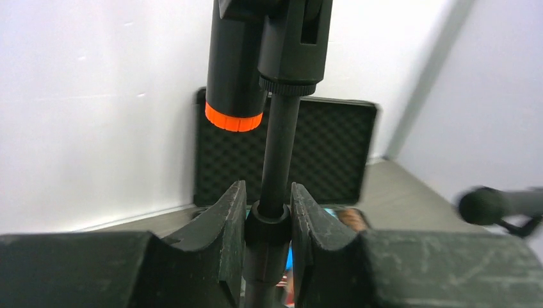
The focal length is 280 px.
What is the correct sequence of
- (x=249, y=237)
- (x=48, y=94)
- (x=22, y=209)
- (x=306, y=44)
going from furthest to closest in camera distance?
(x=22, y=209) > (x=48, y=94) > (x=249, y=237) > (x=306, y=44)

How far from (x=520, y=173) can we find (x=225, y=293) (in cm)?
77.4

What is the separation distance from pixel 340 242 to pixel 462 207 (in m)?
0.346

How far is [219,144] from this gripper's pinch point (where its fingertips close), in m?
0.334

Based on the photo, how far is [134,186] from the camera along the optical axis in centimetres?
49.4

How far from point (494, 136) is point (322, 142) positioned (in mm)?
447

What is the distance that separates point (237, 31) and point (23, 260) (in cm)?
9.9

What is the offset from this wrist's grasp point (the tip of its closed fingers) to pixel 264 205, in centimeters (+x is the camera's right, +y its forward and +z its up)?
(0.0, -3.1, -0.3)

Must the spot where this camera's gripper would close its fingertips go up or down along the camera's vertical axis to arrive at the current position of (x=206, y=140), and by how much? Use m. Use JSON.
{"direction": "up", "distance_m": 0.043}

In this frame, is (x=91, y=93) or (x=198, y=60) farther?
(x=198, y=60)

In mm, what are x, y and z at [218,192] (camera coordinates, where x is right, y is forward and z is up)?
(-98, 508, -70)

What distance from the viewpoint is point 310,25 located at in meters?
0.090

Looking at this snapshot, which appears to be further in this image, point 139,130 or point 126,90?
point 139,130

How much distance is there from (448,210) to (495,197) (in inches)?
16.81

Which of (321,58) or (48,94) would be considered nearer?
(321,58)

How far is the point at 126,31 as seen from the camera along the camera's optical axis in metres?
0.369

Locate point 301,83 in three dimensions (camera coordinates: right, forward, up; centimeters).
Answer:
(1.0, 9.3, 2.4)

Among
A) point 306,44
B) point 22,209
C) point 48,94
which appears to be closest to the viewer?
point 306,44

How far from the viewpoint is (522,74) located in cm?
58.1

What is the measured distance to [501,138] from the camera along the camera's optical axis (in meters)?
0.628

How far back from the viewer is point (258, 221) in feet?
0.384

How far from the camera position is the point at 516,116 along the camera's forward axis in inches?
23.56

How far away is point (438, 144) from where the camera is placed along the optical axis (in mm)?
753

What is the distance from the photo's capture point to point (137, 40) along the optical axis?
0.382m

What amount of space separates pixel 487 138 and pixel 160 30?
734mm

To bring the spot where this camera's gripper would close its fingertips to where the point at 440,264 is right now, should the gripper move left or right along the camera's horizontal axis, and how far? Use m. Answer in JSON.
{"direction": "right", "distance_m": 0.023}

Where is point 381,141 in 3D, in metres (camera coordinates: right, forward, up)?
(0.333, 0.830, 0.040)
